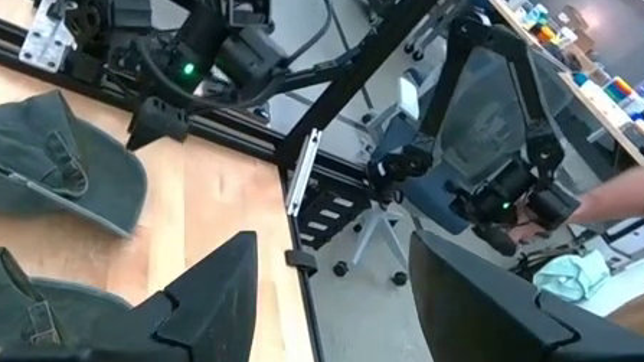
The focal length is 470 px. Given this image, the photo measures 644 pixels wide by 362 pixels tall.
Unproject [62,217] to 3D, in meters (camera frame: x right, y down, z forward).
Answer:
(-0.302, 0.042, 0.521)

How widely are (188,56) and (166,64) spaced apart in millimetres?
29

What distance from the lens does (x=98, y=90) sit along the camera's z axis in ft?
2.197

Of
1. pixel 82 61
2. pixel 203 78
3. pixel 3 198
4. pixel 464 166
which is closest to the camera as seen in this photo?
pixel 3 198

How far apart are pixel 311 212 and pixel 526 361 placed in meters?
0.898

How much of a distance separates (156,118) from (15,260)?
193mm

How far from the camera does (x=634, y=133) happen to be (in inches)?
129.77

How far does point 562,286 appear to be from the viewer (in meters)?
2.783

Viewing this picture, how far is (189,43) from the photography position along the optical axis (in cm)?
50.6

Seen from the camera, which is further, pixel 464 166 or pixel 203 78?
pixel 464 166

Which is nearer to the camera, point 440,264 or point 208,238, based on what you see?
point 440,264

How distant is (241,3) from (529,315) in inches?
19.20

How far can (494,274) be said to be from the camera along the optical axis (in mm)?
84

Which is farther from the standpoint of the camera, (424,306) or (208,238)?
(208,238)

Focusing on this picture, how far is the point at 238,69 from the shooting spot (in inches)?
19.71

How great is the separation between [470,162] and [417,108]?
0.407 m

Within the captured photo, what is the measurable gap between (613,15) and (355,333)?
460.8 centimetres

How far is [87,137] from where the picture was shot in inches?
22.69

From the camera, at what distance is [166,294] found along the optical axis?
0.237 ft

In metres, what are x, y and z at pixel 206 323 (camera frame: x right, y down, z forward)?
(-0.016, 0.020, 0.064)

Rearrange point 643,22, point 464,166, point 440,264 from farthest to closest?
point 643,22
point 464,166
point 440,264

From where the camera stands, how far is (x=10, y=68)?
0.604 m

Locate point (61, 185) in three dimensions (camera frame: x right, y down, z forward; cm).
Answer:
(-30.6, 0.5, 52.5)
